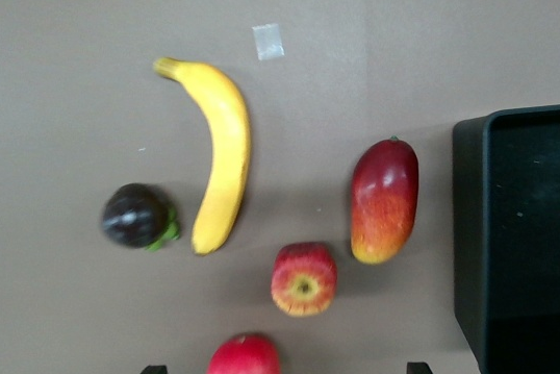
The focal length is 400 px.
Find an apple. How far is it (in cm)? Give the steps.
Position in the image: (304, 278)
Endpoints: (272, 279), (336, 279)
Apparent size = 336 − 272 = 64 px
Actual size ≈ 6.1 cm
Depth = focal length × actual size ÷ apparent size = 400 × 6.1 ÷ 64 = 38.1 cm
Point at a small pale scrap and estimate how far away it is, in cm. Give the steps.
Position in the image: (266, 33)
Endpoints: (265, 25), (271, 59)
Apparent size = √((271 − 265)² + (59 − 25)²) = 35 px
Actual size ≈ 3.1 cm
Depth = focal length × actual size ÷ apparent size = 400 × 3.1 ÷ 35 = 35.4 cm
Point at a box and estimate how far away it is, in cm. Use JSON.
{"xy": [549, 178], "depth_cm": 41.4}
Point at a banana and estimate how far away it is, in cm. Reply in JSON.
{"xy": [209, 88], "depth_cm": 36.1}
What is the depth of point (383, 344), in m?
0.461
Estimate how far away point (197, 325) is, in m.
0.451
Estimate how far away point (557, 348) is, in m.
0.396
